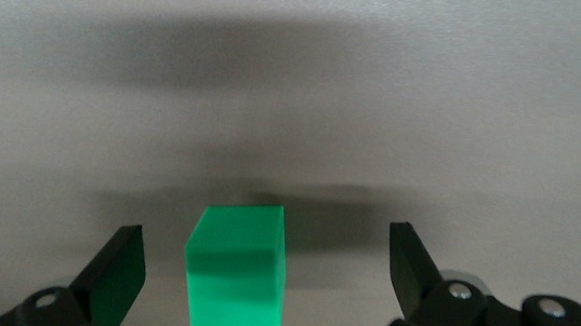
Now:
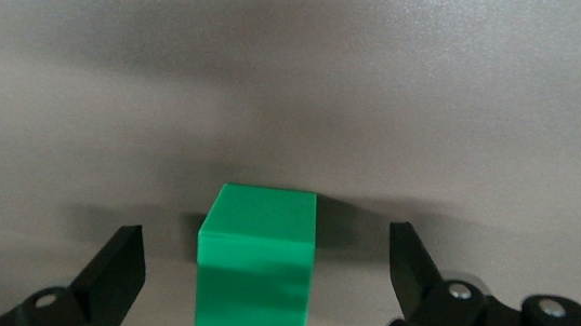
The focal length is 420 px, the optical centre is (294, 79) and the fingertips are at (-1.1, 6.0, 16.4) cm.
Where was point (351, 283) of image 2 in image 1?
[350, 267]
